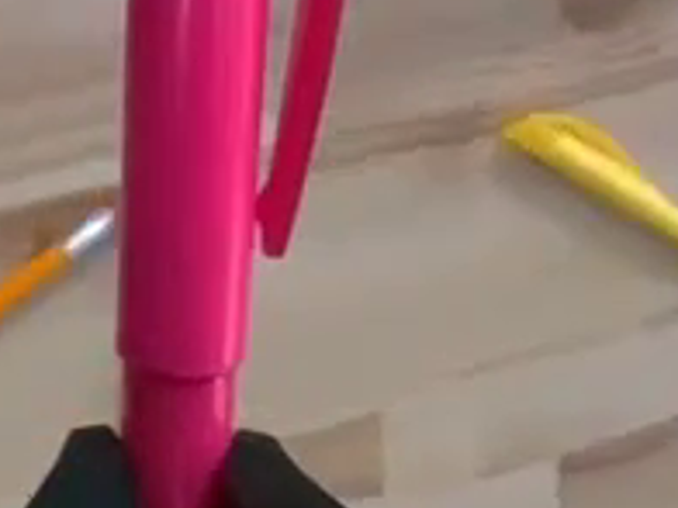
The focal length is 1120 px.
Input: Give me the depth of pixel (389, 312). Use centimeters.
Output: Approx. 37 centimeters.
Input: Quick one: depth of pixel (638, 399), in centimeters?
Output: Approx. 44 centimeters.
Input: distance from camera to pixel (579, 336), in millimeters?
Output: Approx. 414 millimeters.
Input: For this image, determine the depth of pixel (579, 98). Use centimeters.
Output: Approx. 39 centimeters.
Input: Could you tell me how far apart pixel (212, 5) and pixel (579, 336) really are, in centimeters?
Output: Approx. 34 centimeters.
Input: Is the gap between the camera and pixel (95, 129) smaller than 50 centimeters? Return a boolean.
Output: True
